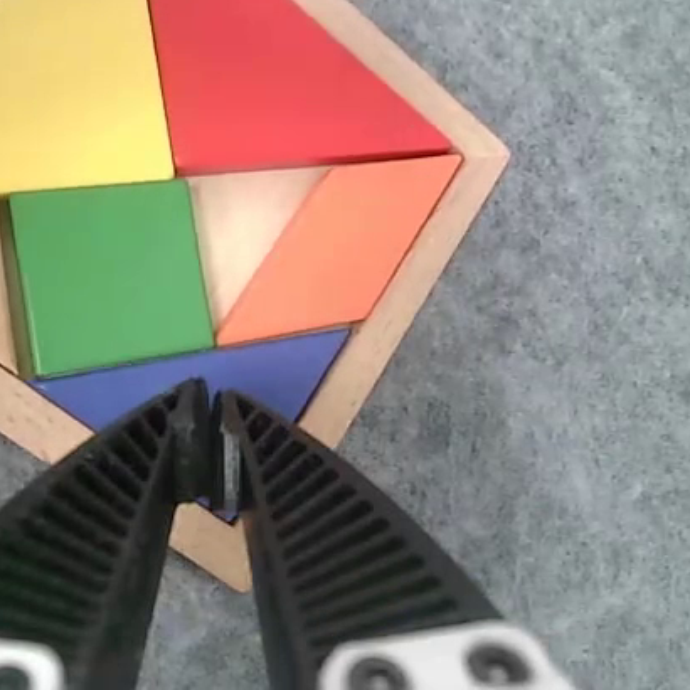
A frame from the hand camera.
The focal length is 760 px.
Operator: Would nudging the green square seen at (110,275) leftward in the camera's view give it more room from the orange parallelogram seen at (337,243)?
Robot: yes
Operator: Which way does the green square seen at (110,275) slide in the picture if it's pulled away from the orange parallelogram seen at (337,243), left or right?
Robot: left
